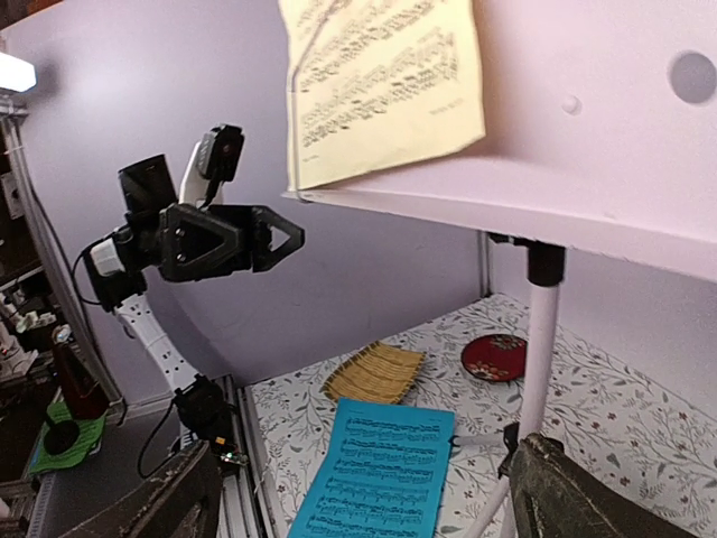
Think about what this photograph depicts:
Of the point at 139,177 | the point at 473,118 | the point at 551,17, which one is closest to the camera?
the point at 551,17

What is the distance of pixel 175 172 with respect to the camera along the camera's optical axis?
27.32 inches

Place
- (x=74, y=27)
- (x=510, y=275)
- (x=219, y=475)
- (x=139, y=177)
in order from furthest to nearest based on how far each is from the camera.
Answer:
(x=510, y=275), (x=74, y=27), (x=139, y=177), (x=219, y=475)

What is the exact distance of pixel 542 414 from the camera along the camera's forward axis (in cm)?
25.6

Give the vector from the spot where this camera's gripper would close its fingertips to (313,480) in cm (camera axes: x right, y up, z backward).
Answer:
(-8.0, -29.9, -46.7)

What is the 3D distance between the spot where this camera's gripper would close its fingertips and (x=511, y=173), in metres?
0.14

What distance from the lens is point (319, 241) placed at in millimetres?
854

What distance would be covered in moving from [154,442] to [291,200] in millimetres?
604

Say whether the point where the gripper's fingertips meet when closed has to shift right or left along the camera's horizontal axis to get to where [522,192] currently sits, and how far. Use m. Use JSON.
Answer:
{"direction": "right", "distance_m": 0.074}

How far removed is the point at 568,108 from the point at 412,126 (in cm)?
9.4

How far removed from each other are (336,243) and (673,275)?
699 mm

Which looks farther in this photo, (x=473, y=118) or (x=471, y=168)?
(x=471, y=168)

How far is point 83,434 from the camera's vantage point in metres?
0.68

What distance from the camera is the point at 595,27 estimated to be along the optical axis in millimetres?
111

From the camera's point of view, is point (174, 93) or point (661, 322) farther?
point (174, 93)

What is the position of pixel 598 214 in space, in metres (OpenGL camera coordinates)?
(0.098, 0.021, -0.135)

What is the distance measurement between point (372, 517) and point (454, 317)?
22.56 inches

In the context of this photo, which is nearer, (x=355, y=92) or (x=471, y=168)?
(x=471, y=168)

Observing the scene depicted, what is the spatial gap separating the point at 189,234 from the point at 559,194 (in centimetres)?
27.2

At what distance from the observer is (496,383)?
697 mm

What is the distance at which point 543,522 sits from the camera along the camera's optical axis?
0.237ft

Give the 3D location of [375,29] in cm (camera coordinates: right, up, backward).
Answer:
(1.0, 15.3, -21.4)

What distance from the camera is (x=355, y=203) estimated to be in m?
0.25

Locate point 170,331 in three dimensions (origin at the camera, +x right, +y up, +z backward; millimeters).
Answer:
(-432, -146, -790)

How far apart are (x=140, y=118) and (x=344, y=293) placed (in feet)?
1.99

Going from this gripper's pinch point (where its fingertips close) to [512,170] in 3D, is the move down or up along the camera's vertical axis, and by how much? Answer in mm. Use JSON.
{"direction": "up", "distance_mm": 97}

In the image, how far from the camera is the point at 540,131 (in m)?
0.15
